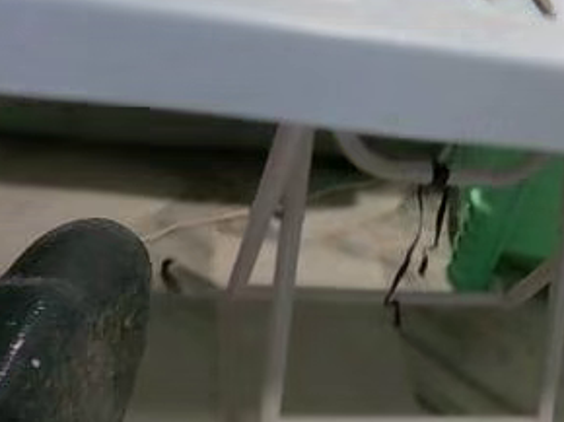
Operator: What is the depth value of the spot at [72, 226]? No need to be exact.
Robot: 10 centimetres.
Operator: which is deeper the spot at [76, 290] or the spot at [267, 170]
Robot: The spot at [267, 170].
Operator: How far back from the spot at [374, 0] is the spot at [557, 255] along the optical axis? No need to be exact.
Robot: 56 centimetres.
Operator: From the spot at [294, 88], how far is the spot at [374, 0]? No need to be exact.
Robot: 6 centimetres.
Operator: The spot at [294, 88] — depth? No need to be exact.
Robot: 30 centimetres.
